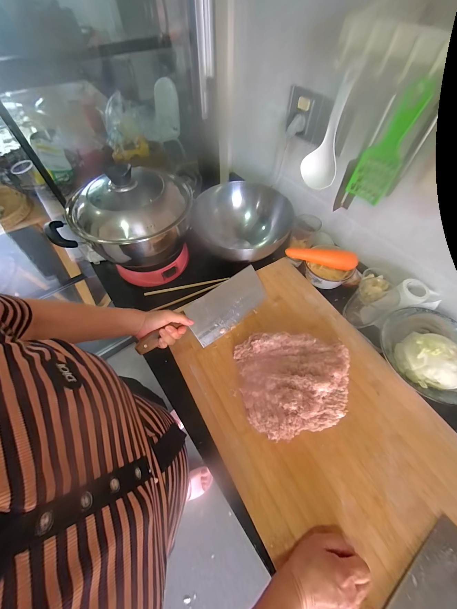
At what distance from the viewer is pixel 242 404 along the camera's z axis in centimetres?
45.7

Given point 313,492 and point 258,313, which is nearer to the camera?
point 313,492

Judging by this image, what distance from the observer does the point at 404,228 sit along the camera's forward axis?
0.471m

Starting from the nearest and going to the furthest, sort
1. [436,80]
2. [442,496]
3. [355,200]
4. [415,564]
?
[436,80]
[415,564]
[442,496]
[355,200]

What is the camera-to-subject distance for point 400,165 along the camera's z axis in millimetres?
369

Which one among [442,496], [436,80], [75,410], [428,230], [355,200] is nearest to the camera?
[75,410]

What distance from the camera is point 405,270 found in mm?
518

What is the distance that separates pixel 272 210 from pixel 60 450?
24.24 inches

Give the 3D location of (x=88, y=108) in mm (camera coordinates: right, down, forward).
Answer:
(-696, -978, 1132)

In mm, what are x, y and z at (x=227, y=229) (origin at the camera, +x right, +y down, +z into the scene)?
(-1, -207, 628)

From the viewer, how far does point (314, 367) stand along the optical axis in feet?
1.488

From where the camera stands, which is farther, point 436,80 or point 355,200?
point 355,200

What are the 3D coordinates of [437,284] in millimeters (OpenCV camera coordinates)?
(454, -45, 494)

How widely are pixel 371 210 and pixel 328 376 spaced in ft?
1.251

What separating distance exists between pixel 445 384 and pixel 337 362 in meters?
0.181

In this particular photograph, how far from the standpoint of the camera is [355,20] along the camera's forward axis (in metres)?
0.332

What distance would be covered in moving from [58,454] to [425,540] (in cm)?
52.9

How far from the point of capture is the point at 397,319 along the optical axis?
1.648 feet

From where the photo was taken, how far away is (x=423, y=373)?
16.54 inches

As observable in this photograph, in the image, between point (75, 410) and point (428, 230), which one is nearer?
point (75, 410)

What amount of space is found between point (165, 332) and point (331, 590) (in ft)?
1.442

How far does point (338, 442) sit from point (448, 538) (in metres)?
0.185

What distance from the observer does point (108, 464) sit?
206 mm
